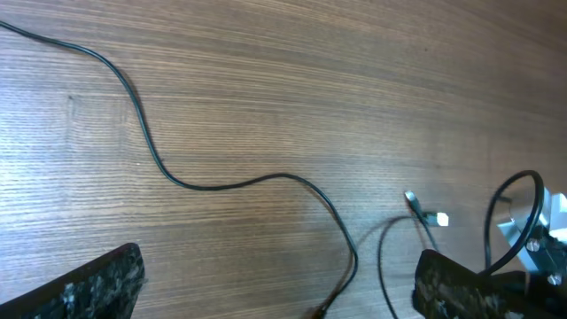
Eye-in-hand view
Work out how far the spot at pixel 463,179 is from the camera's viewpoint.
Seen from the camera, the spot at pixel 463,179 lies at a depth of 37.0 centimetres.
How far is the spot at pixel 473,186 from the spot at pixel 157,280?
The vector from the spot at pixel 473,186 to the spot at pixel 157,280 has a length of 38.6 centimetres.
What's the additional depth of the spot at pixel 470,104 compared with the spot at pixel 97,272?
The distance from the camera to the spot at pixel 470,104 exceeds that to the spot at pixel 97,272 by 31.6 centimetres.
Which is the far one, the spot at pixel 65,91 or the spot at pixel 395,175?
Checking the spot at pixel 65,91 against the spot at pixel 395,175, the farther from the camera turns out to be the spot at pixel 395,175.
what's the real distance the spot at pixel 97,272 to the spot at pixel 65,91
The spot at pixel 97,272 and the spot at pixel 65,91 are 20.8 centimetres apart.
